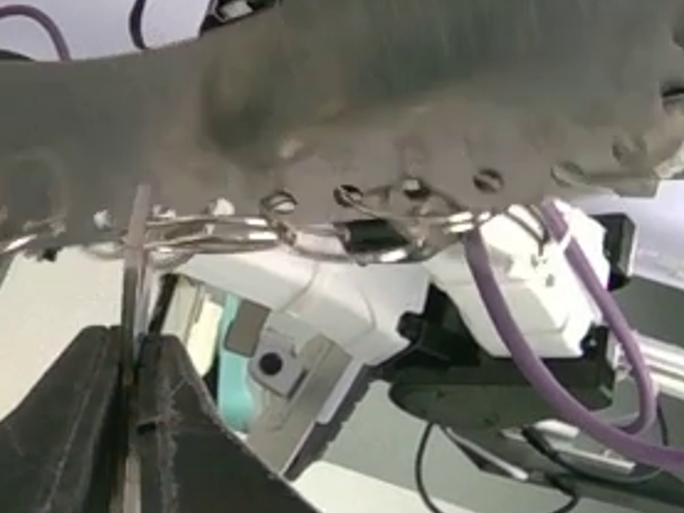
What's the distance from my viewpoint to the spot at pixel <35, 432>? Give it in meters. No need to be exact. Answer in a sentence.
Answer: Seen from the camera, the spot at pixel <35, 432> lies at a depth of 0.10 meters.
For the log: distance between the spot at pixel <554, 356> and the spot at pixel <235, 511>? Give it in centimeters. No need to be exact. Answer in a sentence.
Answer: As the crow flies, the spot at pixel <554, 356> to the spot at pixel <235, 511> is 43 centimeters.
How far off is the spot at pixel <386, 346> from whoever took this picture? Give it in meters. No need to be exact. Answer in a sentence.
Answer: The distance between the lens and the spot at pixel <386, 346> is 0.55 meters.
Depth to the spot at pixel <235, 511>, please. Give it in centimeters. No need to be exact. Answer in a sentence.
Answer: The spot at pixel <235, 511> lies at roughly 8 centimeters from the camera.
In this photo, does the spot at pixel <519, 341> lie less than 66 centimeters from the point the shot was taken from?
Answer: yes
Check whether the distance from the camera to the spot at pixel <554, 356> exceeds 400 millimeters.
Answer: yes
